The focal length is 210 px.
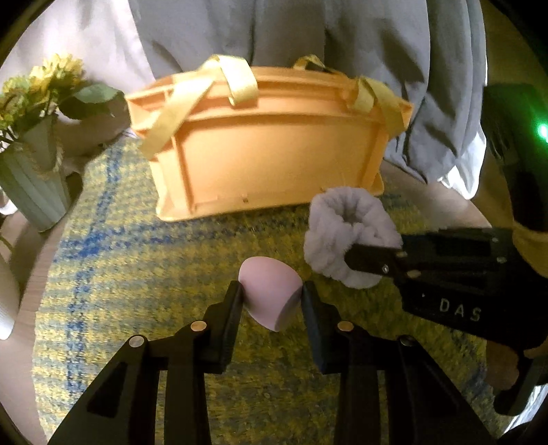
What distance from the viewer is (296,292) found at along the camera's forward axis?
0.11 m

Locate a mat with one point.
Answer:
(143, 274)

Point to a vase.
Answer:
(32, 185)

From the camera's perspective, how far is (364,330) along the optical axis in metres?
0.07

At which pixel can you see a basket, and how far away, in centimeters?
[274,164], 20.5 centimeters

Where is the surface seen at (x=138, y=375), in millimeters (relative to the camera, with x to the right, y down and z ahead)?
(-43, 48, 44)

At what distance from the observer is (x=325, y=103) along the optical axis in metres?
0.16

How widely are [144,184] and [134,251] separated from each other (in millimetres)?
123

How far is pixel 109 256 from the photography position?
172mm

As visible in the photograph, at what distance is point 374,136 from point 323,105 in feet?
0.26

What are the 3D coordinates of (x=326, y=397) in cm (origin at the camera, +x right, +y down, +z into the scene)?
(3.7, 11.9, 10.6)

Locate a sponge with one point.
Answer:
(271, 295)

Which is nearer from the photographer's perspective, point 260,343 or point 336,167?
point 260,343

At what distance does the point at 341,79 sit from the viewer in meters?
0.28

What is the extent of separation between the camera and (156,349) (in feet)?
0.20

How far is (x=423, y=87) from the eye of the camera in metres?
0.27

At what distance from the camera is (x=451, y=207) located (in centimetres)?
29.4

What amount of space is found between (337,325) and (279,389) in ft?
0.27

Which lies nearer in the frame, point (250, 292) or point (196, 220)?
point (250, 292)

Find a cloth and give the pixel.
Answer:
[309, 33]

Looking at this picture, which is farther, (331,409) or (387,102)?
(387,102)

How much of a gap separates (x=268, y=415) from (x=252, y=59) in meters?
0.44
